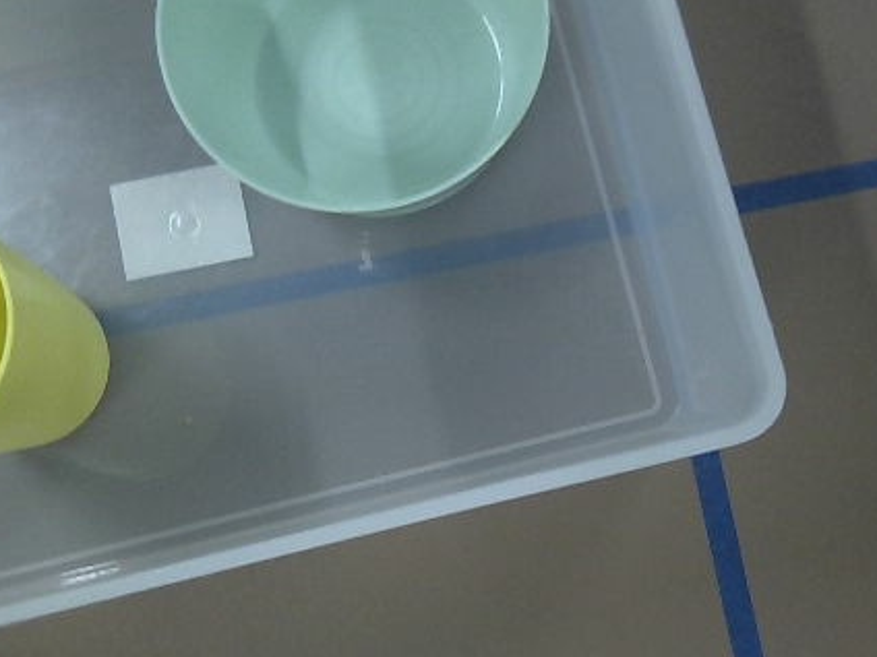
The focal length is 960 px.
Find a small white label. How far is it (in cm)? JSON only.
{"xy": [178, 220], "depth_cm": 33.2}
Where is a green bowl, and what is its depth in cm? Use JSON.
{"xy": [354, 69], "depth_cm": 33.4}
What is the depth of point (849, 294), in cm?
33.1
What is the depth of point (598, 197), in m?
0.33
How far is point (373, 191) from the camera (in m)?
0.33
